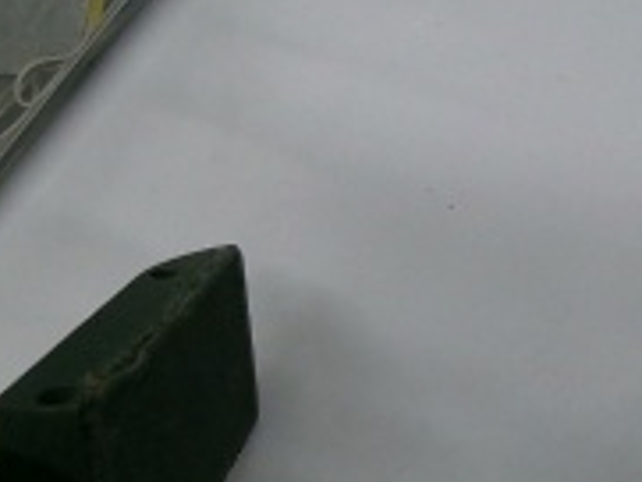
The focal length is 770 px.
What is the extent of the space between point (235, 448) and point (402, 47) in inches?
2.85

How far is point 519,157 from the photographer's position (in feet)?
0.392

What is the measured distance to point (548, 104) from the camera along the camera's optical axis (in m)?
0.123

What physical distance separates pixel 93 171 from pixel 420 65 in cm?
5.5

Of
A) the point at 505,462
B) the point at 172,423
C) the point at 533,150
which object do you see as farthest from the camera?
the point at 533,150

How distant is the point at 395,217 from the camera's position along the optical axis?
0.387ft

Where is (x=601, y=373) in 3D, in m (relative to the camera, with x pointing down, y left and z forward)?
(0.018, -0.038, 0.101)

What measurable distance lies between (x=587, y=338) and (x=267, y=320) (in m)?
0.045

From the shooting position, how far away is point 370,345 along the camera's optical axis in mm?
109

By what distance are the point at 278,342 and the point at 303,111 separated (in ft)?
0.132

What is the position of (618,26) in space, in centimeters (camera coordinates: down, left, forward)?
(-3.8, -5.2, 12.9)

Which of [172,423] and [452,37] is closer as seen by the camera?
[172,423]

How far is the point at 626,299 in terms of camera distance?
0.105 metres

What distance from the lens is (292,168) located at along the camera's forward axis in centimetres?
12.5

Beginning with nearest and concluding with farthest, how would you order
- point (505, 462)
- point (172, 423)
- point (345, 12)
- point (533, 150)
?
point (172, 423) → point (505, 462) → point (533, 150) → point (345, 12)

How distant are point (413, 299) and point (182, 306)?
41mm

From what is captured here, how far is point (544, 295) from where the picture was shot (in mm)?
108

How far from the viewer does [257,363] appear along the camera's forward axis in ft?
0.364

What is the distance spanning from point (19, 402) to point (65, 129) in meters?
0.077

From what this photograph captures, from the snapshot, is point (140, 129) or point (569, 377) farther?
point (140, 129)

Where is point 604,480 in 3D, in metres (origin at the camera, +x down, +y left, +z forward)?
(0.031, -0.036, 0.094)

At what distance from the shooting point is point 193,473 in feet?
0.262
